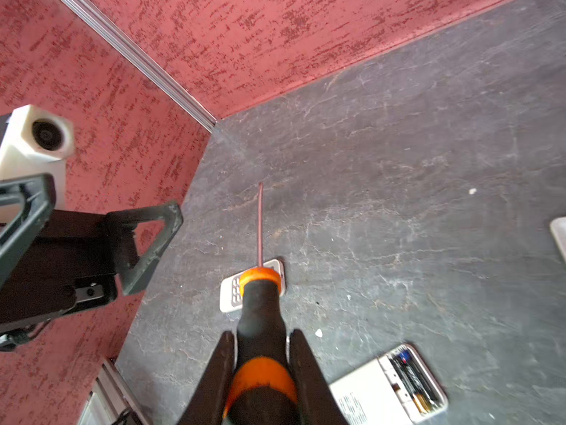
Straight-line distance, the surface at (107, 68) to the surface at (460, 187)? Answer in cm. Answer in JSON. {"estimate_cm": 80.9}
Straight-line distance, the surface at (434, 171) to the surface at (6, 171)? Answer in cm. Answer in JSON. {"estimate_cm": 42.6}
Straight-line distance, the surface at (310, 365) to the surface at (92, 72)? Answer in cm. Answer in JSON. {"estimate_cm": 80.4}
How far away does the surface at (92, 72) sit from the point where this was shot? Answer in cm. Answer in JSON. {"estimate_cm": 57.4}
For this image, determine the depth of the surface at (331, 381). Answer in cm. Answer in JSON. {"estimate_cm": 30.4}
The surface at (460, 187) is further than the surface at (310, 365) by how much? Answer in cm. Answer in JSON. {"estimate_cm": 24.4}
